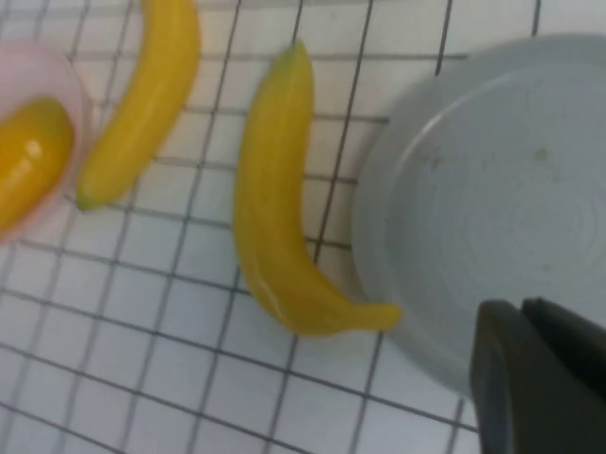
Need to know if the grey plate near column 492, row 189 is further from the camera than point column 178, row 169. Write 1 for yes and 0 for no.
0

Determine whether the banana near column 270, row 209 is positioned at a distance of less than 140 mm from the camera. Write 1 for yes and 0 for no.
0

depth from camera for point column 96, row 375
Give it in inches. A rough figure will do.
Approx. 15 in

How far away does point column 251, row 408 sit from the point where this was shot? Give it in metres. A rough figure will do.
Approx. 0.33 m

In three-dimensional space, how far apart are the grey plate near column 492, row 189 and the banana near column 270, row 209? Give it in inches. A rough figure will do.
Approx. 5 in

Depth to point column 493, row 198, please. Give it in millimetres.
Approx. 300 mm

